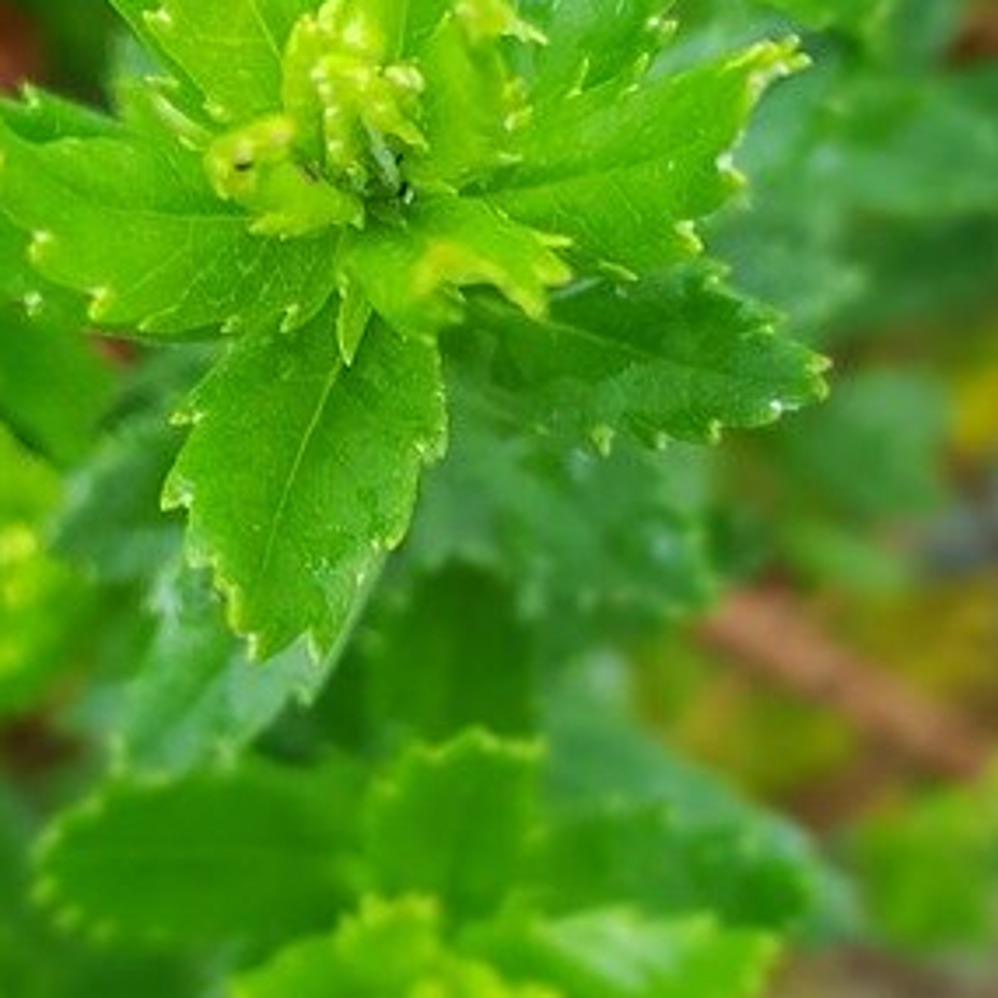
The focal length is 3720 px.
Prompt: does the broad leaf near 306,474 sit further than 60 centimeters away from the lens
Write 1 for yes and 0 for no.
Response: 0

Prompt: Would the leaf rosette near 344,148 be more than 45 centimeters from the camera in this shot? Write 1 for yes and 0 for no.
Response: 0

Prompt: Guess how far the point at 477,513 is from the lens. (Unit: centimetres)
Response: about 38.7 centimeters

